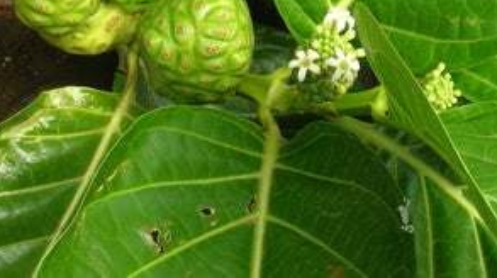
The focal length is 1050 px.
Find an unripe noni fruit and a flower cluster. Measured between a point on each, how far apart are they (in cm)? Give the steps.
Unripe noni fruit: at (67, 0), depth ≈ 48.8 cm
Flower cluster: at (328, 60), depth ≈ 46.8 cm
Offset across the image ≈ 12.5 cm
Depth offset = 48.8 - 46.8 = 2.0 cm
Total distance = √(offset across the image² + depth offset²) = √(12.5² + 2.0²) = 12.7 cm
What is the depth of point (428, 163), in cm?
50.3
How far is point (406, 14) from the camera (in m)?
0.51
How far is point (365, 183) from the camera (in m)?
0.47
